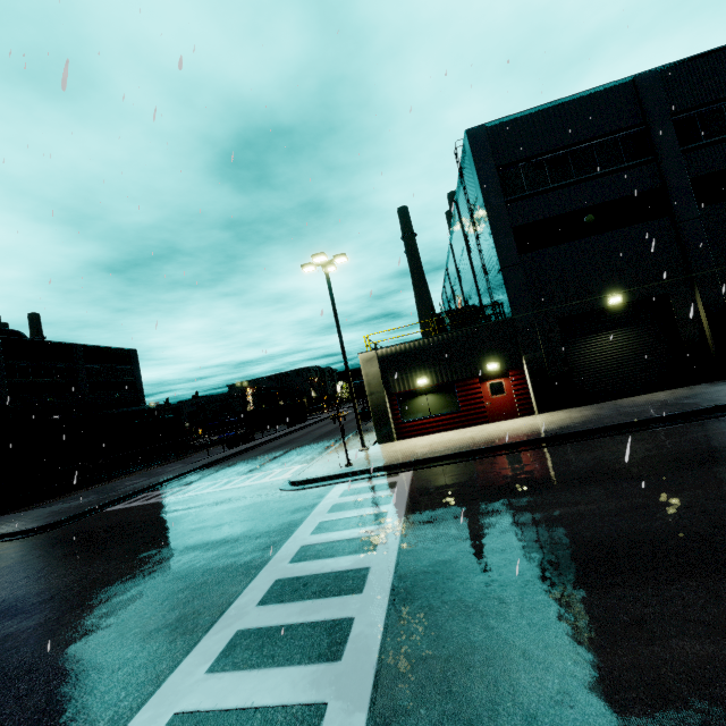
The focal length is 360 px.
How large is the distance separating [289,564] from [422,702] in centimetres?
446

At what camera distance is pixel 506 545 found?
636cm

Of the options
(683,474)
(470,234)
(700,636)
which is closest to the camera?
(700,636)

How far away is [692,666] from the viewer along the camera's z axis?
133 inches

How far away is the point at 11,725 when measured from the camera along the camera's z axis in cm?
455

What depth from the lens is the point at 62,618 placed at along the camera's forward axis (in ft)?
23.7

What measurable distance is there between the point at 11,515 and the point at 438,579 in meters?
28.8

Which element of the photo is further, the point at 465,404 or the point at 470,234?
the point at 470,234

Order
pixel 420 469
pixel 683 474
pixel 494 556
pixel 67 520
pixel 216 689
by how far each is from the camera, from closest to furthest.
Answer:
pixel 216 689, pixel 494 556, pixel 683 474, pixel 420 469, pixel 67 520

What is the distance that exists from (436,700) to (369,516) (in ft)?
18.8

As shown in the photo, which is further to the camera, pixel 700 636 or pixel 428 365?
pixel 428 365

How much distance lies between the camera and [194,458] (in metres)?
39.0

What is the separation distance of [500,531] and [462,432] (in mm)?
10433

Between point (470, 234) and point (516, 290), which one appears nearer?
point (516, 290)

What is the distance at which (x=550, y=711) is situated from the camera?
3.25 m

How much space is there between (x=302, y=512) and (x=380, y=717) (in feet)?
25.2

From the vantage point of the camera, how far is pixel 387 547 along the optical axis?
287 inches

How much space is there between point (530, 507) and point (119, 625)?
8.14 metres

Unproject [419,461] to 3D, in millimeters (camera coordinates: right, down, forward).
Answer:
(2068, 3613, 13367)

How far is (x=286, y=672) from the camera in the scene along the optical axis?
175 inches

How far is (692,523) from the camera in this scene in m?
5.77

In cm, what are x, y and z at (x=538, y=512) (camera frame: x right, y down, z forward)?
(357, 304, 740)

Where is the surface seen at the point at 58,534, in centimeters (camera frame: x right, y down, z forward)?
(-1271, 717, 1515)
